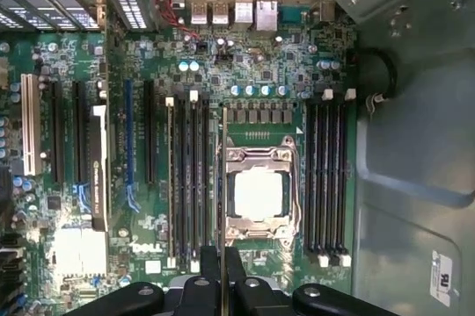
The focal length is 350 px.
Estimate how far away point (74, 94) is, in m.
0.30
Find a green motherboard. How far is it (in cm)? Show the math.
Position in the image: (139, 118)
Endpoints: (13, 180), (354, 147)
Span in pixels = √((354 - 13)² + (180 - 147)²) = 343 px
Physical span ≈ 30.6 cm
Depth = focal length · physical span / span in pixels = 350 · 30.6 / 343 = 31.2 cm
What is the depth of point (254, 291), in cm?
10.4
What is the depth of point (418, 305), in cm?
23.3
